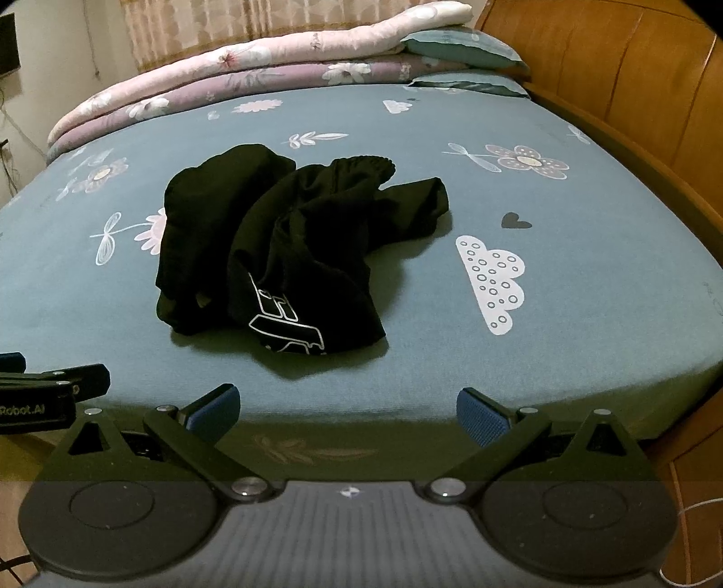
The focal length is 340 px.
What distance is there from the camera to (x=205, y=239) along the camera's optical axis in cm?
22.1

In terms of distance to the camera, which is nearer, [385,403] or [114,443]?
[114,443]

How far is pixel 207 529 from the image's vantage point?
4.2 centimetres

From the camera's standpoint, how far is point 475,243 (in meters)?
0.353

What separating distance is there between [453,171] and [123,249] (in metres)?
0.500

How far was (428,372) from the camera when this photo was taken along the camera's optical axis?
0.846 feet

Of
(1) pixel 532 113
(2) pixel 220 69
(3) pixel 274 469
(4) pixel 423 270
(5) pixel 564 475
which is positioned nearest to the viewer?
(5) pixel 564 475

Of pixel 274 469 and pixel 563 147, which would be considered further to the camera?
pixel 563 147

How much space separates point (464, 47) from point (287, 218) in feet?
3.599

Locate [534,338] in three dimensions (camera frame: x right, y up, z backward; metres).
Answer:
(0.163, -0.025, -0.269)

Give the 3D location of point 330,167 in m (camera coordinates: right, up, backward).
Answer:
(-0.018, 0.125, -0.275)

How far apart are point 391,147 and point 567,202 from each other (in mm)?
311

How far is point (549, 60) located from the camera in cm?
72.8

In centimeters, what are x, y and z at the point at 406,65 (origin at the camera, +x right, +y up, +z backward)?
(19.2, 85.0, -93.2)

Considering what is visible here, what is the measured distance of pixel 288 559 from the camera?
0.126 feet

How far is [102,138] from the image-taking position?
3.093 feet

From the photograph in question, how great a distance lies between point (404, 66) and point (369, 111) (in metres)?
0.463

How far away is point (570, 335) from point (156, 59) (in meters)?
3.093

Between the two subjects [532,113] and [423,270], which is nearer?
[423,270]

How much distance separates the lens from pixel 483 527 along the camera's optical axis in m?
0.043

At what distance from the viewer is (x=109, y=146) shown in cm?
80.4

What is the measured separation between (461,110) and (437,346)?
740 millimetres

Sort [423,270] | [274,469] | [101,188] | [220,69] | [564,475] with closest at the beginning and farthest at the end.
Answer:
[564,475] → [274,469] → [423,270] → [101,188] → [220,69]
